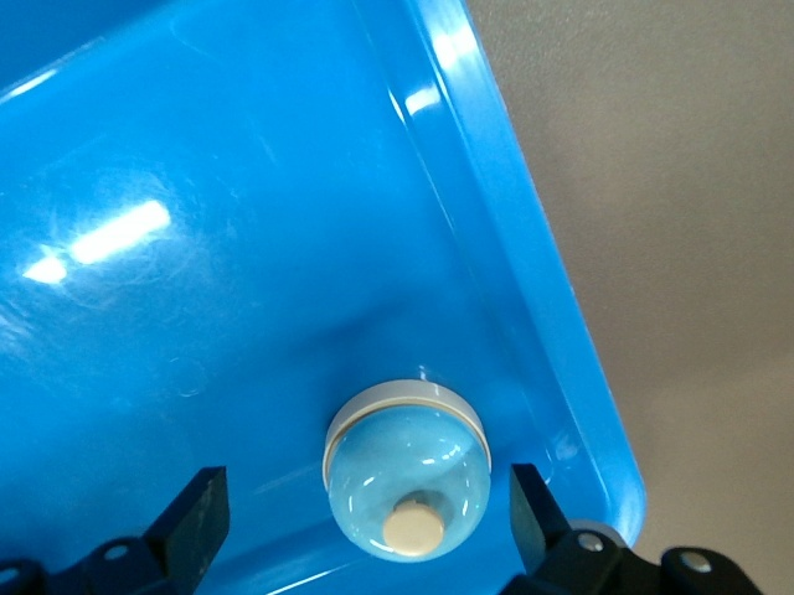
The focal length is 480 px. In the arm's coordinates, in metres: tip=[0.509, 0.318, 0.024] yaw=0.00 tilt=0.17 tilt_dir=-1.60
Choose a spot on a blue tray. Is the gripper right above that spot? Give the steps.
Blue tray: pixel (271, 213)
Spot straight below the gripper: (368, 474)
Error right in the picture ≈ -0.032 m
Error up in the picture ≈ 0.086 m
Picture right, in the arm's axes = (cos(yaw), sin(yaw)) = (cos(0.00), sin(0.00)) = (1.000, 0.000)
Picture up, in the arm's axes = (-sin(yaw), cos(yaw)) = (0.000, 1.000)
Move = error right · picture right + error up · picture up = -0.032 · (1.000, 0.000) + 0.086 · (0.000, 1.000) = (-0.032, 0.086) m
Target = tip + move = (0.509, 0.318) + (-0.032, 0.086) = (0.477, 0.404) m
Length of the move = √((-0.032)² + 0.086²) = 0.092 m
Lined up (within 0.02 m)? 0.092 ≥ 0.02, so no
